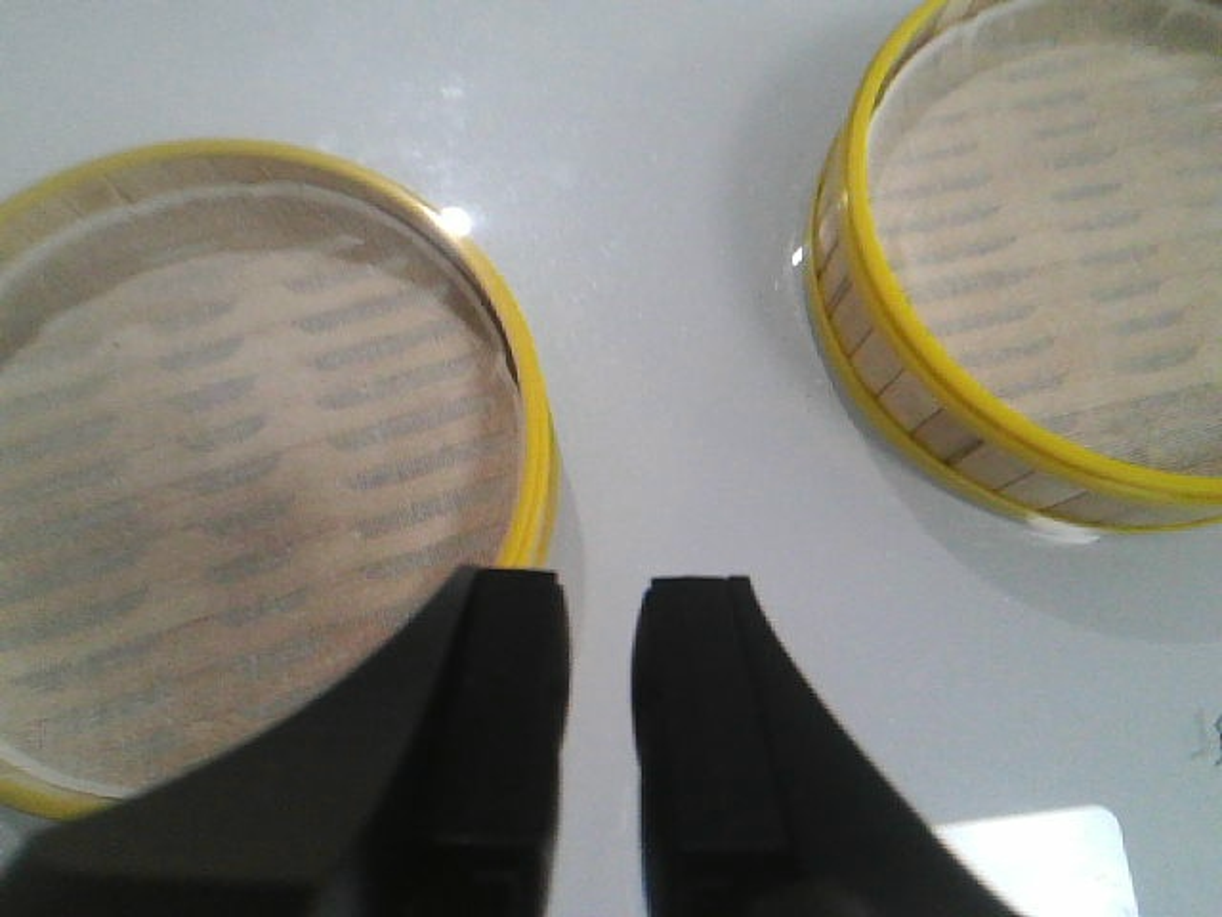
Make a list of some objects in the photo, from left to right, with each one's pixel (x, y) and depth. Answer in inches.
round yellow-rimmed basket: [260, 400]; 13.2 in
round yellow-rimmed basket: [1012, 235]; 13.8 in
white card: [1074, 862]; 12.4 in

